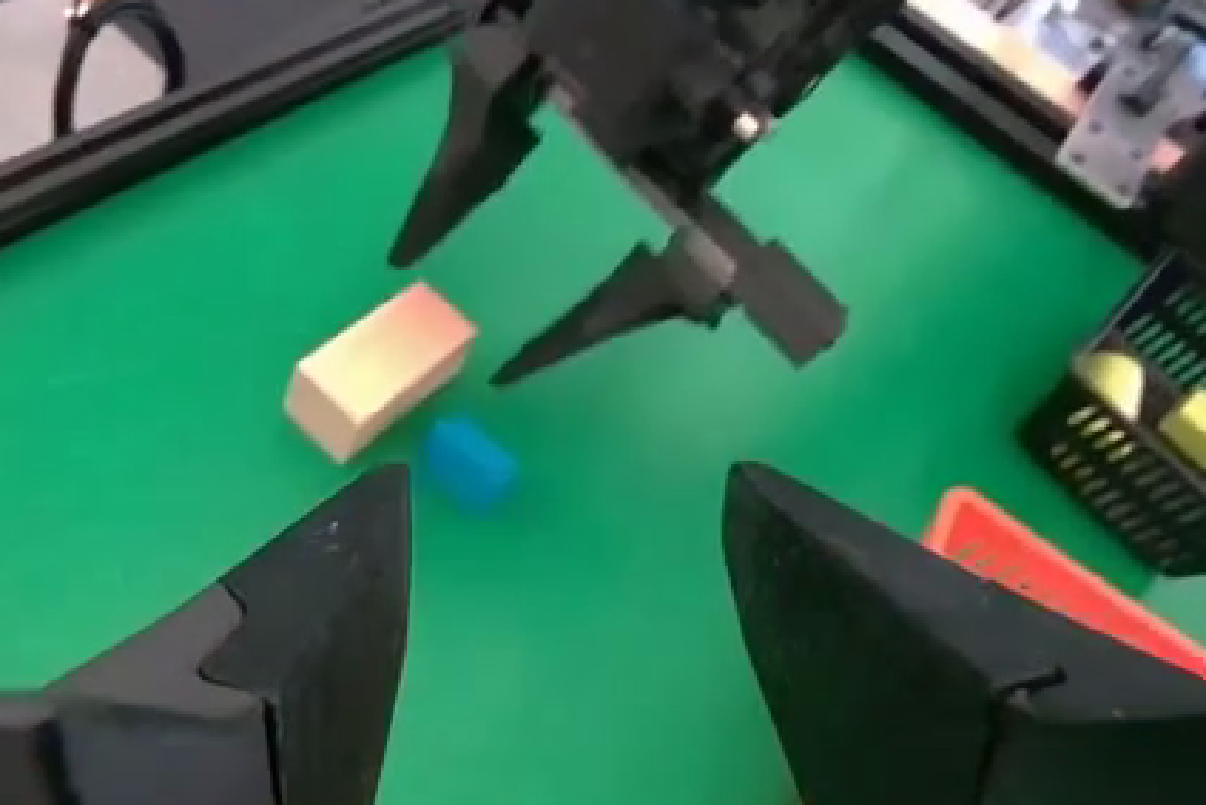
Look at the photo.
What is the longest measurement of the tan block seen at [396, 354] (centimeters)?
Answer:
I'd guess 6.7 centimeters.
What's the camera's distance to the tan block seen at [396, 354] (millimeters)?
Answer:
314 millimeters.
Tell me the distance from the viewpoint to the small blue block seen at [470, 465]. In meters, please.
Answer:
Somewhere near 0.306 meters.
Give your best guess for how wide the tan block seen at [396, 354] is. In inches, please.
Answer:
I'd put it at 1.4 inches.
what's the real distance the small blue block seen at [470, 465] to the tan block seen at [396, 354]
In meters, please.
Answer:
About 0.045 meters, straight-line.
